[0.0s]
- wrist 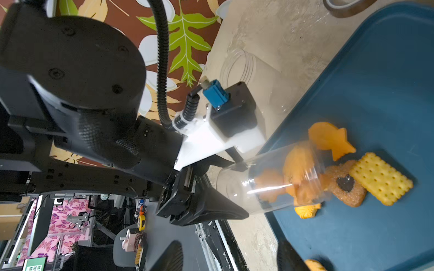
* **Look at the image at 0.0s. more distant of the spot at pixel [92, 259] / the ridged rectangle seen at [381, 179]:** The spot at pixel [92, 259].
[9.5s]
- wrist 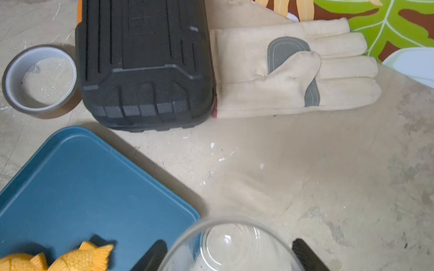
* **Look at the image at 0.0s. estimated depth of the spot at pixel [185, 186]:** 17 centimetres.
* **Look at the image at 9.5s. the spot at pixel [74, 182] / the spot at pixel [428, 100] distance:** 52 centimetres.
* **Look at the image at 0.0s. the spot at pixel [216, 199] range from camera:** 19 centimetres.
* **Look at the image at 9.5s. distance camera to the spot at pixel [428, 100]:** 27 centimetres.
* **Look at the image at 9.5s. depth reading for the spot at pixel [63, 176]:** 23 centimetres.
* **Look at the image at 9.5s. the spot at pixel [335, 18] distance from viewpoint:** 29 centimetres.
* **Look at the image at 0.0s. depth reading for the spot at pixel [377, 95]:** 21 centimetres.
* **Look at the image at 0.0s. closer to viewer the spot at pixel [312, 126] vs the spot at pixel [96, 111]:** The spot at pixel [96, 111].
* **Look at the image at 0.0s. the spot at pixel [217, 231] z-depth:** 42 centimetres.
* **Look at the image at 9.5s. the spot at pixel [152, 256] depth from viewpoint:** 8 centimetres.
